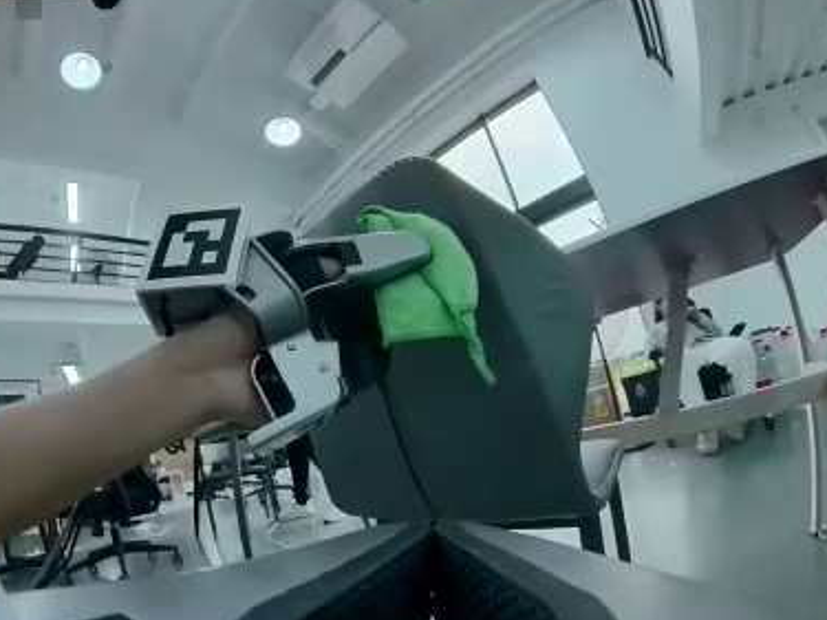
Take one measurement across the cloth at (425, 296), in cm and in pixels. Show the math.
Physical span ≈ 7.6 cm
Opposite edges: (376, 305), (476, 287)
Span in the image = √((476 − 376)² + (305 − 287)²) = 102 px
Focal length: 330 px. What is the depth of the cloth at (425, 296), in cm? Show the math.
Distance from the camera = focal length × physical span ÷ span in the image = 330 × 7.6 ÷ 102 = 24.6 cm
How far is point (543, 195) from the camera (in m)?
3.76
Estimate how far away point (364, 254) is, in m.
0.21
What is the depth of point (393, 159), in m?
4.95
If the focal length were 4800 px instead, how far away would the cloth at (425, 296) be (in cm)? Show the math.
Distance from the camera = focal length × physical span ÷ span in the image = 4800 × 7.6 ÷ 102 = 357.6 cm
